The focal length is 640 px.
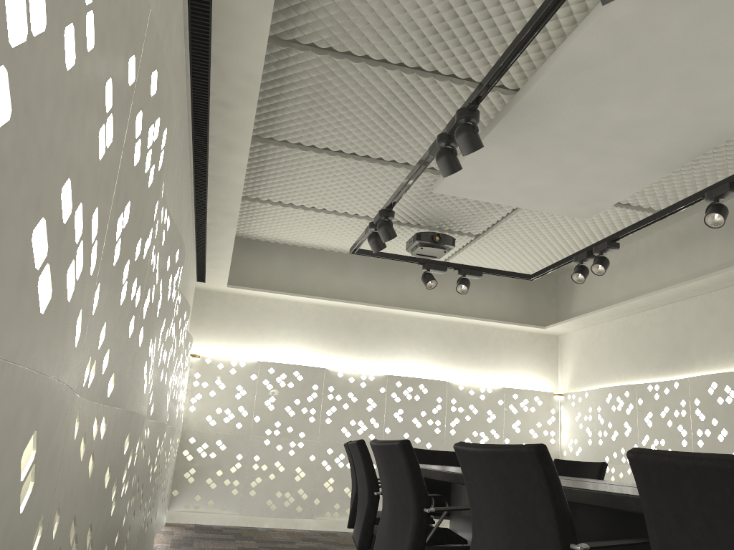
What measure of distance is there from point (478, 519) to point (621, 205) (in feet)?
11.0

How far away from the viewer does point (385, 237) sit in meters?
3.66

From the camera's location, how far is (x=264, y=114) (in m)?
3.60

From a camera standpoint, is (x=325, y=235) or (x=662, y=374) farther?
(x=325, y=235)

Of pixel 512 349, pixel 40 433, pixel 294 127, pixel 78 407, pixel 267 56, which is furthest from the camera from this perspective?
pixel 512 349

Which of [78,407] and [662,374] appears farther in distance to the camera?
[662,374]

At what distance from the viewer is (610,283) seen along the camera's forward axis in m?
5.88

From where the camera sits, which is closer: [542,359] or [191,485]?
[191,485]

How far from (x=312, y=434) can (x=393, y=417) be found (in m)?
0.76

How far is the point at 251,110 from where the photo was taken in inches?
103

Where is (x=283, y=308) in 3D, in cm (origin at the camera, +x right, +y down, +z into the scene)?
(-79, 31, 601)

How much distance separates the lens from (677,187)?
410cm

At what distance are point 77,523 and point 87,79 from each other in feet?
2.64

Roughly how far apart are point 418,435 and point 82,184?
545 centimetres

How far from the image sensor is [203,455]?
552 centimetres

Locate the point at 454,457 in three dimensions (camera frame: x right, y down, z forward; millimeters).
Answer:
(602, 1262, 4396)

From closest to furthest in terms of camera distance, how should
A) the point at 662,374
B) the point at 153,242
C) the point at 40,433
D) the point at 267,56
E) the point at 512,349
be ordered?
the point at 40,433 → the point at 153,242 → the point at 267,56 → the point at 662,374 → the point at 512,349

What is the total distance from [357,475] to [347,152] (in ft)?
6.56

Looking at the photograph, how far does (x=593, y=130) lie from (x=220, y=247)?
270 cm

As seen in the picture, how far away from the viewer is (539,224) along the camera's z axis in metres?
4.89

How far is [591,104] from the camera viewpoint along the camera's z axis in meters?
2.61

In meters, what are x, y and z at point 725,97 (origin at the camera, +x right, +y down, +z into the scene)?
(1.40, -0.70, 2.49)

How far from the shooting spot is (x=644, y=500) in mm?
1210
